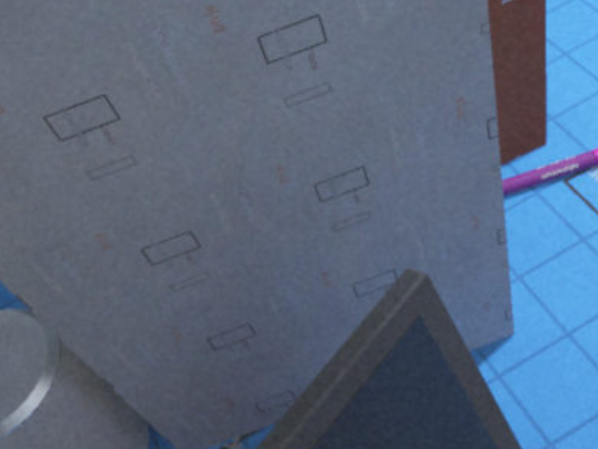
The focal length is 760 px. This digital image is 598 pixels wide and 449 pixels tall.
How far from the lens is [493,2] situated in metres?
0.404

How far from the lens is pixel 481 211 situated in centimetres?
33.5

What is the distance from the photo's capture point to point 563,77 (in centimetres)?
53.6

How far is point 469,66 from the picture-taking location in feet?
0.892

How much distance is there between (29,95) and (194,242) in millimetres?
90

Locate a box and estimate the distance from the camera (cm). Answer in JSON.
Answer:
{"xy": [171, 103], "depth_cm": 25.3}

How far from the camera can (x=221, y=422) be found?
0.415 metres

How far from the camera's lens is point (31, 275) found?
0.974 ft

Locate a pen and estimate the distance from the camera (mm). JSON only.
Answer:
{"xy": [556, 170], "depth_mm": 476}

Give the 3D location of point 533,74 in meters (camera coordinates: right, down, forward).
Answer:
(0.141, -0.090, 0.451)

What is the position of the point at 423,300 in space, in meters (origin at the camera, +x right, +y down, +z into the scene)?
(0.036, 0.022, 0.217)

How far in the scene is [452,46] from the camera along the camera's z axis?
0.263 metres

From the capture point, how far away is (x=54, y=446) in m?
0.371
